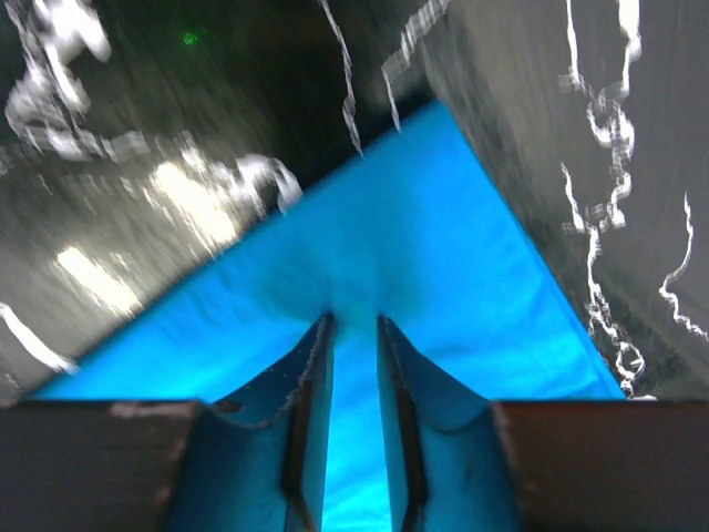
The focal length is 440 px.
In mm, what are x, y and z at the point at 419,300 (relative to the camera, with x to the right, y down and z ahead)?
(21, 10, 151)

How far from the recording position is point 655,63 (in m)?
0.117

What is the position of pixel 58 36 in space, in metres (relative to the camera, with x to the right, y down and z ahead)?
(-0.067, -0.052, 0.095)

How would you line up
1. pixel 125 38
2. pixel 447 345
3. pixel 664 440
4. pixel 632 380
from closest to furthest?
pixel 664 440 → pixel 125 38 → pixel 447 345 → pixel 632 380

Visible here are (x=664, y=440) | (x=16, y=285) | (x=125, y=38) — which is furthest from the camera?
(x=16, y=285)

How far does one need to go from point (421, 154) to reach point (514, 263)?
5.2 centimetres

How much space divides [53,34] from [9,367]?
11.1 cm

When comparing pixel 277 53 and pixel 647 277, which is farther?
pixel 647 277

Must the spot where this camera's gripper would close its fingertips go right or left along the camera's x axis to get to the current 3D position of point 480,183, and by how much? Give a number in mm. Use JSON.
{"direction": "right", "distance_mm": 38}

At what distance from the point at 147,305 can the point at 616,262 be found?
16.3cm

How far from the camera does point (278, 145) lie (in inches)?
4.56

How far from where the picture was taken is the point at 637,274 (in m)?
0.161

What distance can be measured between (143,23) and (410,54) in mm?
62

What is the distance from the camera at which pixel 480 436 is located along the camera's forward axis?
3.6 centimetres

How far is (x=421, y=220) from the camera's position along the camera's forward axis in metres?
0.134

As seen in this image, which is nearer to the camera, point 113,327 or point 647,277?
point 113,327

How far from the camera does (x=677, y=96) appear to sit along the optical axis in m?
0.123

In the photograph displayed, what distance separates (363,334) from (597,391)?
109 millimetres

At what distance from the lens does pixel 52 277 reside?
0.422 ft

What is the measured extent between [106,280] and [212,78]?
70mm

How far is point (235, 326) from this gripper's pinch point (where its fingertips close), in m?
0.041

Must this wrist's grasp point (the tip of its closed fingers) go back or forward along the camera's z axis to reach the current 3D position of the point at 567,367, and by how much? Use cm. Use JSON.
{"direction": "forward", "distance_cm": 2.7}

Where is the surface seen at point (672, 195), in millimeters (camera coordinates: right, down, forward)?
(104, -25, 142)

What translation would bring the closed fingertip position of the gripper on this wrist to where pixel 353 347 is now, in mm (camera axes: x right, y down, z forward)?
(0, 9, 11)

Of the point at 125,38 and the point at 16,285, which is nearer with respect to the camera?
the point at 125,38

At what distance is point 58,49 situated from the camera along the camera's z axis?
9.6cm

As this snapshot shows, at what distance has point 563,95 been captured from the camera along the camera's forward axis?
11.8 cm
